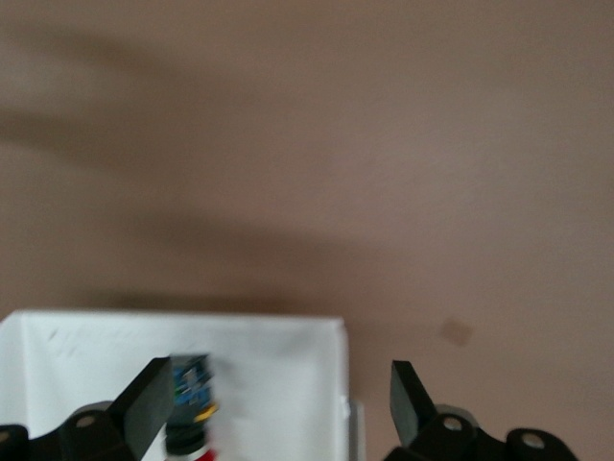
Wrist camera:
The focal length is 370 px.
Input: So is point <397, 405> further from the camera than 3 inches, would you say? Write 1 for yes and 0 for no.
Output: 1
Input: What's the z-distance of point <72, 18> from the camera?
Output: From the viewpoint of this photo, point <72, 18> is 15.8 inches away.
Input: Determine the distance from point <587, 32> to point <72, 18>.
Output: The 3D distance between point <587, 32> and point <72, 18> comes to 20.8 inches.
